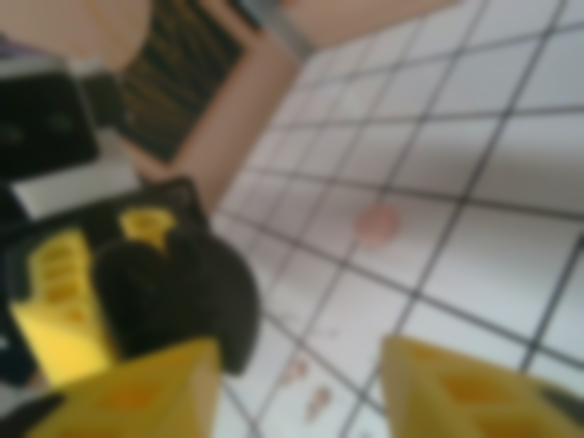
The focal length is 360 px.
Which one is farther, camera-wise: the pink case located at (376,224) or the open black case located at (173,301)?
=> The pink case is the farther one.
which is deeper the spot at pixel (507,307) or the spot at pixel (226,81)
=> The spot at pixel (226,81), by depth.
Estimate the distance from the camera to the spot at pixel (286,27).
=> Looks like 79.5 centimetres.
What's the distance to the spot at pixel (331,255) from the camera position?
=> Around 43.0 centimetres.
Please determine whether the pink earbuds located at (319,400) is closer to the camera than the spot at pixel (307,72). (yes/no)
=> Yes
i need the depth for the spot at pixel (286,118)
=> Around 72.2 centimetres.
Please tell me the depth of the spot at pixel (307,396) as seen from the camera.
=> It's roughly 35.4 centimetres from the lens.
